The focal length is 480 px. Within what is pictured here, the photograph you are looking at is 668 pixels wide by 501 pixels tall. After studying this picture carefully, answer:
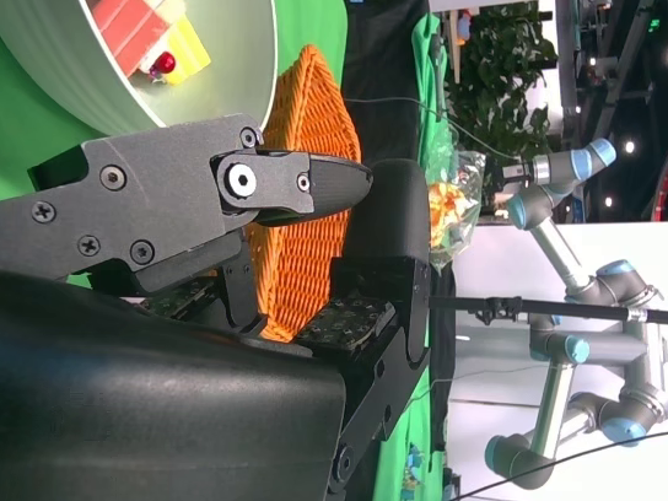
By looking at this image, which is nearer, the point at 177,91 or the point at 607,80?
the point at 177,91

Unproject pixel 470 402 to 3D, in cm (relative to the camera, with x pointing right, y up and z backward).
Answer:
(56.2, -62.2, -191.3)

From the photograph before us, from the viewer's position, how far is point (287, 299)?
20.49 inches

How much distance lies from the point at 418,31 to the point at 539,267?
1.208 meters

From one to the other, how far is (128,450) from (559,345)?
1.492 metres

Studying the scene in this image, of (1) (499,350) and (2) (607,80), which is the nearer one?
(1) (499,350)

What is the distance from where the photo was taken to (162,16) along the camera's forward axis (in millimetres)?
294

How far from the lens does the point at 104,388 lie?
2.58 inches

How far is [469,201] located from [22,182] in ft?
3.024

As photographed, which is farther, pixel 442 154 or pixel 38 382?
pixel 442 154

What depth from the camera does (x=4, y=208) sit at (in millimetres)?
80

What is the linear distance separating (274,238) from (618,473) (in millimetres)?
1975

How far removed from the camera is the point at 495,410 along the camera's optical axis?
187.7 cm

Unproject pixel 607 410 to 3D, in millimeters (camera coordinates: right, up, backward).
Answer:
(908, -532, -1523)

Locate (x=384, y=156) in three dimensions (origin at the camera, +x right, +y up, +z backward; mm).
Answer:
(112, 205, -1045)

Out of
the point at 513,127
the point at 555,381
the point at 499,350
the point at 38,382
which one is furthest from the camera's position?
the point at 513,127

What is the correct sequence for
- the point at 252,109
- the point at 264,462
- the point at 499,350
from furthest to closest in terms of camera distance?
the point at 499,350 > the point at 252,109 > the point at 264,462

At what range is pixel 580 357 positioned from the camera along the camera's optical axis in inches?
52.34

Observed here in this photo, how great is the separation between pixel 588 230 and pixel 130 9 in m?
1.931

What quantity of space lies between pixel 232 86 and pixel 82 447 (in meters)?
0.325

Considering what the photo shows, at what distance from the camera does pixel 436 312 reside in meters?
1.205

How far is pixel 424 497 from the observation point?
40.53 inches

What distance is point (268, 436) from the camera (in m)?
0.085
